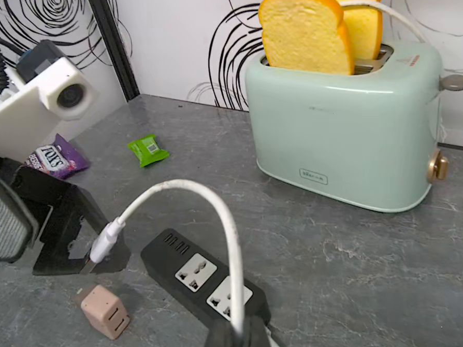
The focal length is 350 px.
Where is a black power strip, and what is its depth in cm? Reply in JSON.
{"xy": [205, 280], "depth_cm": 35.7}
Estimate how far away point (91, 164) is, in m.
0.646
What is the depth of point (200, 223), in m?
0.470
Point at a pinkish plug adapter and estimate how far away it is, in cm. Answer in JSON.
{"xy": [104, 312], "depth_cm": 34.1}
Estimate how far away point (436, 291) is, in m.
0.334
